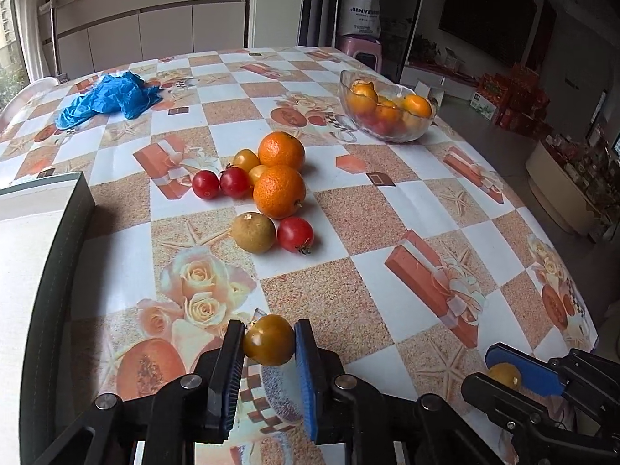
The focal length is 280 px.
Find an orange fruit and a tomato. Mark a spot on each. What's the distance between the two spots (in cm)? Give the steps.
Orange fruit: at (280, 190), depth ≈ 17.7 cm
Tomato: at (295, 237), depth ≈ 17.2 cm
Difference in the image plane ≈ 3.2 cm
Depth difference = 17.7 - 17.2 = 0.5 cm
Distance = √(difference in the image plane² + depth difference²) = √(3.2² + 0.5²) = 3.2 cm
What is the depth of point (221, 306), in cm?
15.9
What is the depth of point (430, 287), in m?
0.176
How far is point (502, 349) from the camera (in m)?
0.116
